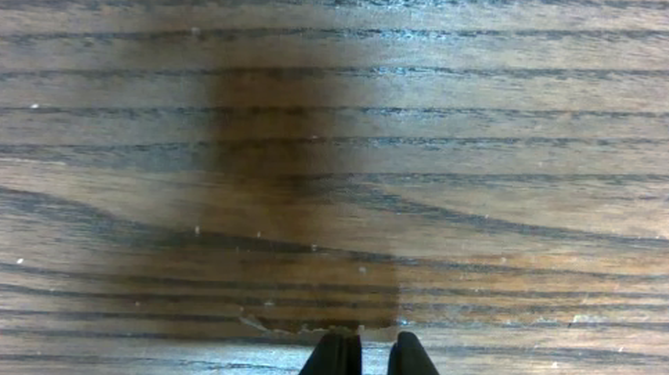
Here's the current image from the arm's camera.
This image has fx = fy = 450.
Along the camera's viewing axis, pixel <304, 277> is 97 mm out.
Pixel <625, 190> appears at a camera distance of 99 mm.
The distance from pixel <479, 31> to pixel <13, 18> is 86 mm.
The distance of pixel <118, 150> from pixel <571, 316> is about 107 mm.
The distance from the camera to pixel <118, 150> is 89 mm.
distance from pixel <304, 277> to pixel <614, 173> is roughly 73 mm
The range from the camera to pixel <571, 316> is 105 mm.
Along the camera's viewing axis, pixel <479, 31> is 89 mm out.
